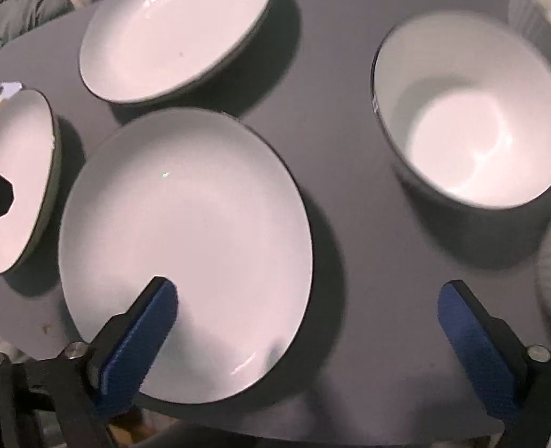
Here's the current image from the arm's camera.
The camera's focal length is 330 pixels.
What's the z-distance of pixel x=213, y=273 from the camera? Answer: around 0.200 m
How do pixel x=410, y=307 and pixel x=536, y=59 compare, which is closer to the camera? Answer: pixel x=536, y=59
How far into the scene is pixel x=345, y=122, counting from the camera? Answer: around 0.201 m
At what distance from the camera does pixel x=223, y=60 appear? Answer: around 0.186 m
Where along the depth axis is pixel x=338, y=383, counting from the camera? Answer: around 0.183 m
